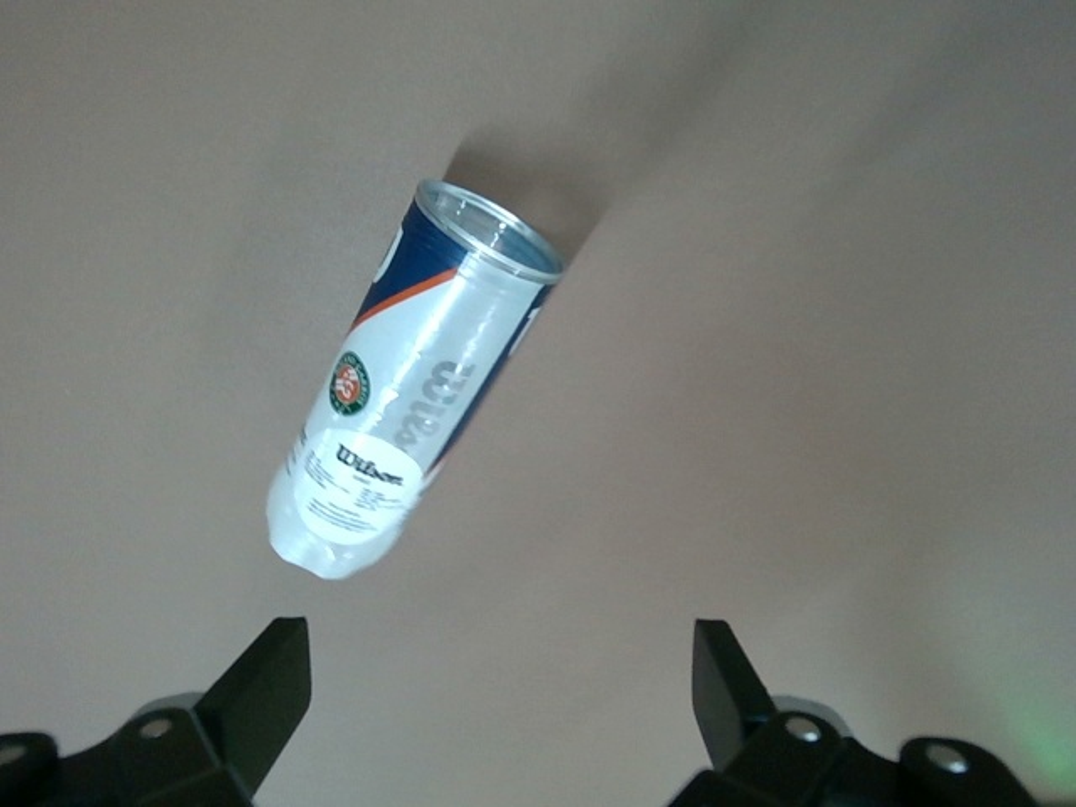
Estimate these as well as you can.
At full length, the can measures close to 8.5 inches.
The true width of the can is 2.6 inches.
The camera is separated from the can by 10.5 inches.
